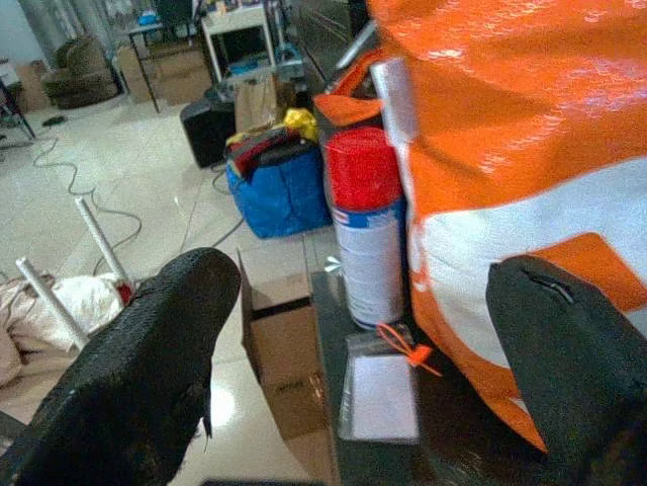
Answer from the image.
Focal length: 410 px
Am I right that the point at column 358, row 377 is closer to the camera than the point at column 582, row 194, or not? No.
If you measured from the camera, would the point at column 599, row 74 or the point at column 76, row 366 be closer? The point at column 76, row 366.
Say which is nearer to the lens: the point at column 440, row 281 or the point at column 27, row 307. The point at column 440, row 281.
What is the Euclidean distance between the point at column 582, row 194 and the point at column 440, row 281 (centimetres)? About 9.7 cm.
